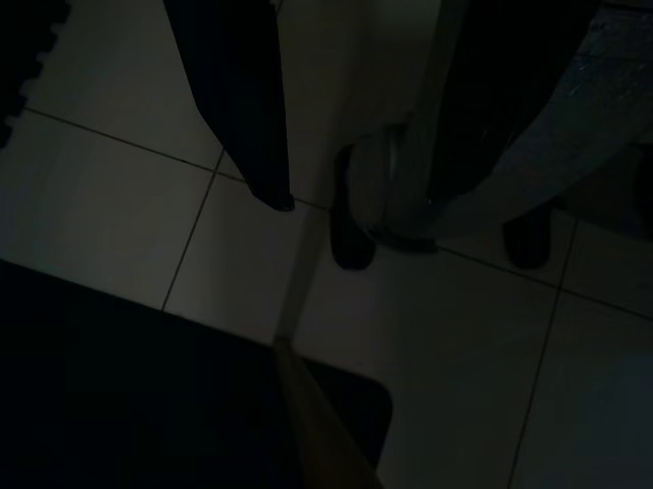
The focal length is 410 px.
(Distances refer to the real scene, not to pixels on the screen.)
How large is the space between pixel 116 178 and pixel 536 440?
31.30 inches

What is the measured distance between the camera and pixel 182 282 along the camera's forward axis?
64.1cm

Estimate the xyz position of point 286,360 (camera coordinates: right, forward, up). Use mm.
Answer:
(-52, 520, -139)

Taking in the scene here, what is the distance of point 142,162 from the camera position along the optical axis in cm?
66.2

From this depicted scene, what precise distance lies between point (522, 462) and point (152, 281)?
653mm

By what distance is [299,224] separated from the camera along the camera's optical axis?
654 millimetres

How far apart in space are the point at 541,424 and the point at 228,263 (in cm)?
56.1

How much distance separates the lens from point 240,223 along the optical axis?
0.653 metres

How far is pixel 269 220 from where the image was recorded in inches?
25.74

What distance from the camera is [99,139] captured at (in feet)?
2.187

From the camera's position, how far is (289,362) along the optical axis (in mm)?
507

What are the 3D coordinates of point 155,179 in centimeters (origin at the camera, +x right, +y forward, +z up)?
(-27.8, 65.8, 11.6)

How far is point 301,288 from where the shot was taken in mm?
644

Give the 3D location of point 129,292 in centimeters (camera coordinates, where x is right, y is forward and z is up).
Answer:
(-31.1, 63.8, -6.5)

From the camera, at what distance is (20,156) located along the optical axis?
66.2cm

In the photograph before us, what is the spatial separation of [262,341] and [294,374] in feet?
0.583

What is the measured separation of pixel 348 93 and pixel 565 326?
519 millimetres

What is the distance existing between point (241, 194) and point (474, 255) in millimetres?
389
